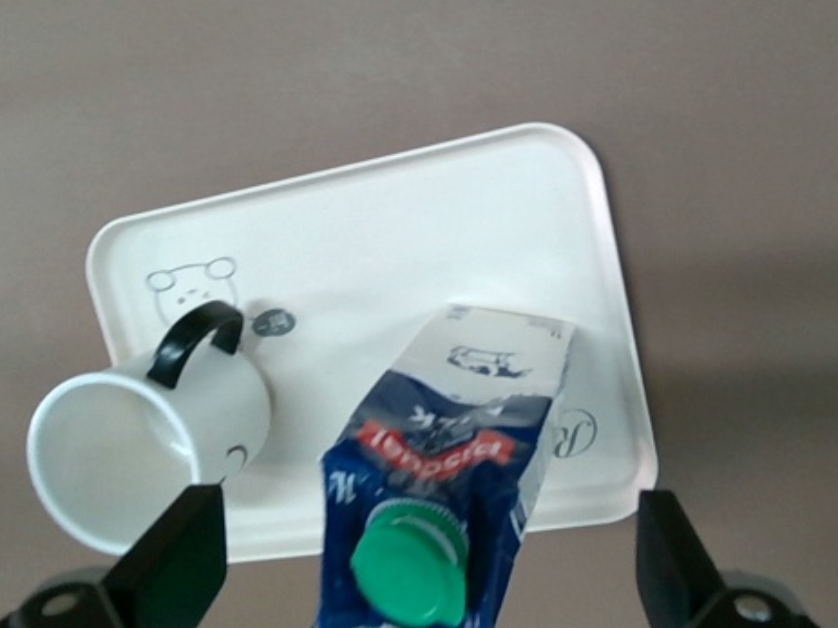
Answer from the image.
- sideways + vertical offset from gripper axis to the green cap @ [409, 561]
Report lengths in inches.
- Left by 0.4 inches, down by 1.1 inches
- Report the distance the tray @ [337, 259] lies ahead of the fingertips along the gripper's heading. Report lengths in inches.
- Around 9.4 inches
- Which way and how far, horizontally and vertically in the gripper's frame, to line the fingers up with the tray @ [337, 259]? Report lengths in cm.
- Left by 7.0 centimeters, up by 2.9 centimeters
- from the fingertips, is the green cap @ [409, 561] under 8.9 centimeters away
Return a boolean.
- True
